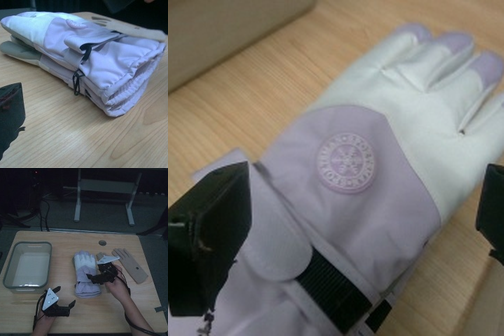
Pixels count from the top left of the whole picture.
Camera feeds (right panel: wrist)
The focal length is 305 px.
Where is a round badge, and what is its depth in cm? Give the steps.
Location: (346, 163)
Opposite edges: (345, 133), (345, 191)
Size in pixels = 191 - 133 = 58 px
Actual size ~ 2.8 cm
Distance = focal length * actual size / size in pixels = 305 * 2.8 / 58 = 14.7 cm
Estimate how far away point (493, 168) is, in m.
0.087
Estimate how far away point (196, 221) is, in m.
0.065
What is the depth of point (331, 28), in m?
0.308
